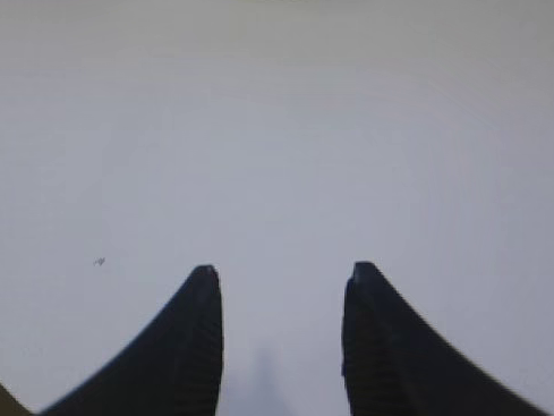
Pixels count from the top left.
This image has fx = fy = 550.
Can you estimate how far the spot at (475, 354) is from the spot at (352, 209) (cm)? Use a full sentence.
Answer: The segment joining the spot at (352, 209) and the spot at (475, 354) has a length of 11.9 centimeters.
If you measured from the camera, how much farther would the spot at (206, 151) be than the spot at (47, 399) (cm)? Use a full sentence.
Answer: The front-to-back separation from the spot at (47, 399) back to the spot at (206, 151) is 9.6 centimeters.
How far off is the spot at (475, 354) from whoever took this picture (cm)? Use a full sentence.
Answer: From the look of it, the spot at (475, 354) is 33.5 centimeters from the camera.
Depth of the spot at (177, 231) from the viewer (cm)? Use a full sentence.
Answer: Seen from the camera, the spot at (177, 231) lies at a depth of 38.2 centimeters.
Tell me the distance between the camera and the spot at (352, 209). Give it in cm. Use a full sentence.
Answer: The camera sees the spot at (352, 209) at a depth of 39.1 centimeters.
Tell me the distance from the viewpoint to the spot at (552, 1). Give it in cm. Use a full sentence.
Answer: From where the picture was taken, the spot at (552, 1) is about 52.4 centimeters away.
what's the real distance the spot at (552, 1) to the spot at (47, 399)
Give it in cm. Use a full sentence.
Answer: Measured point to point, the spot at (552, 1) and the spot at (47, 399) are 53.8 centimeters apart.
